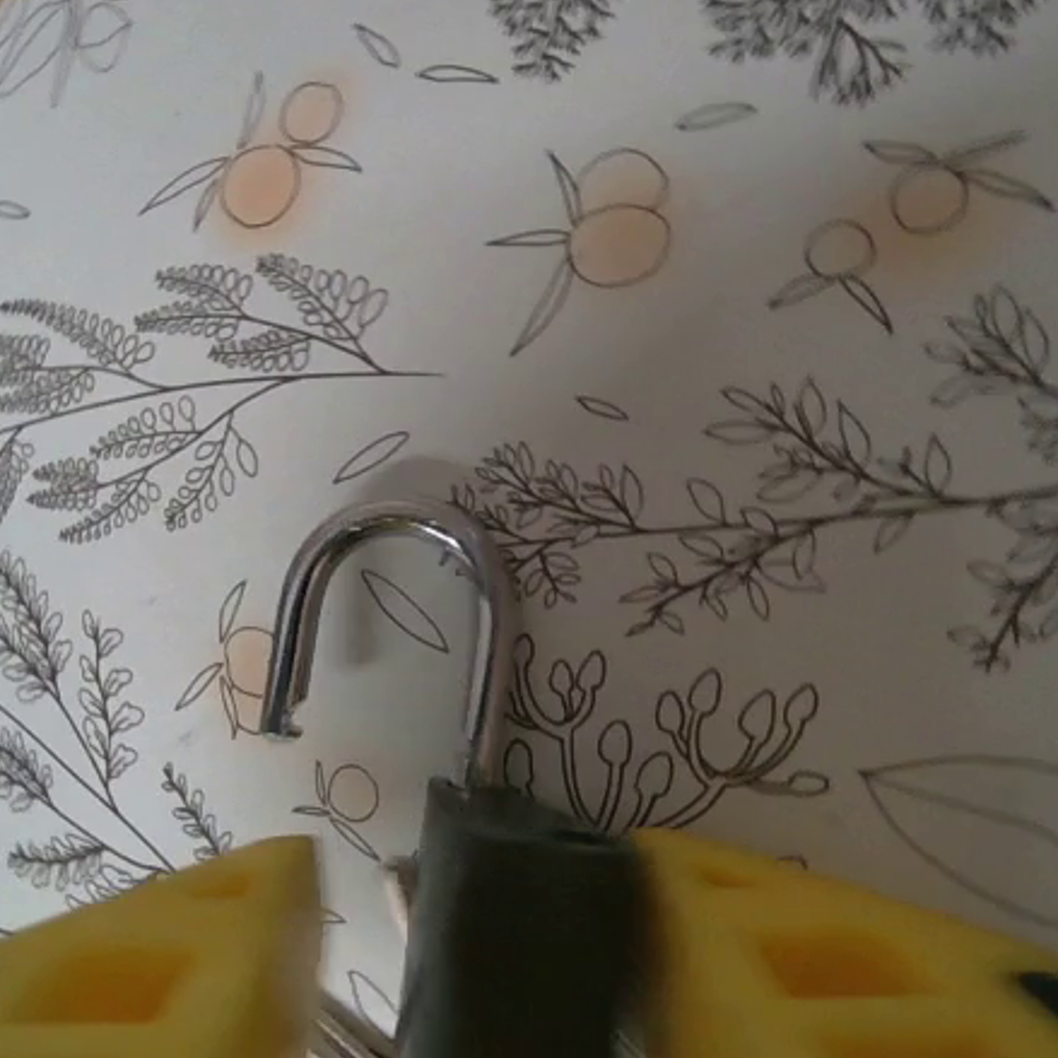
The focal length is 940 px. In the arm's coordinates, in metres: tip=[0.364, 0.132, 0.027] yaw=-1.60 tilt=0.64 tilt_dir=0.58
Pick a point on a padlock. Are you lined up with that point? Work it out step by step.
Padlock: pixel (529, 904)
Going straight down, the gripper lands at: (474, 876)
Offset right in the picture ~ 0.007 m
Offset up in the picture ~ -0.001 m
Picture right, in the arm's axes = (cos(yaw), sin(yaw)) = (cos(-1.60), sin(-1.60)) = (-0.029, -1.000)
Picture up, in the arm's axes = (-sin(yaw), cos(yaw)) = (1.000, -0.029)
Move = offset right * picture right + offset up * picture up = 0.007 * (-0.029, -1.000) + (-0.001) * (1.000, -0.029) = (-0.001, -0.007) m
Goal = tip + move = (0.364, 0.132) + (-0.001, -0.007) = (0.363, 0.125) m
Distance to move = sqrt((-0.001)**2 + (-0.007)**2) = 0.007 m
Lined up (within 0.02 m)? 0.007 < 0.02, so yes
